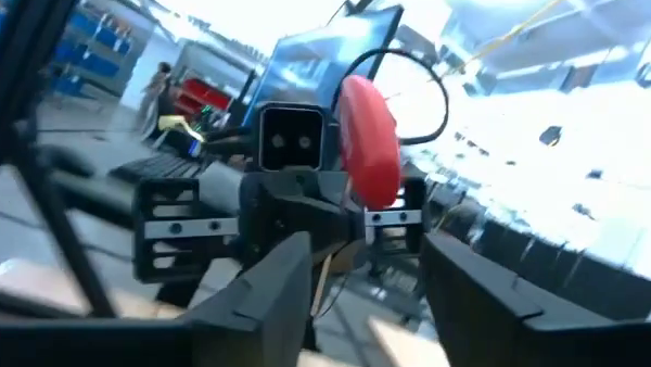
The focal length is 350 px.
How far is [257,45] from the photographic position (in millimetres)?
4539

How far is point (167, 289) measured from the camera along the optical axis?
0.628 m

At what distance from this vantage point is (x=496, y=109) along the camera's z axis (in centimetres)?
392.4

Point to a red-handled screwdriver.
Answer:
(370, 139)

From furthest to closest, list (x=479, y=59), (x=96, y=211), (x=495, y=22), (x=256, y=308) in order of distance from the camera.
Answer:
1. (x=479, y=59)
2. (x=495, y=22)
3. (x=96, y=211)
4. (x=256, y=308)

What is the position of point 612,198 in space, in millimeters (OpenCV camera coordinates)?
(2867, 147, 3368)

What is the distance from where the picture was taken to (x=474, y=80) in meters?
3.777

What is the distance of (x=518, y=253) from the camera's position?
3957 mm

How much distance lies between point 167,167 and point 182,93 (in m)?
3.827

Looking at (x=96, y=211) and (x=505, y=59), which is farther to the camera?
(x=505, y=59)

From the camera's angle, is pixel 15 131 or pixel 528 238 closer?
pixel 15 131

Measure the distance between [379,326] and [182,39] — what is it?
470.2 cm

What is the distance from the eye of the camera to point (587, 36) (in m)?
2.668

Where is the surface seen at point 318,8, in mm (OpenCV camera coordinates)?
(-77, -1953, 3922)

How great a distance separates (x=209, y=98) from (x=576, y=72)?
3.955 meters

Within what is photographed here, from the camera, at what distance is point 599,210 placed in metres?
3.431

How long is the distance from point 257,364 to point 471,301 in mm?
46

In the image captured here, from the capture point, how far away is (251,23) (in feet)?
14.736
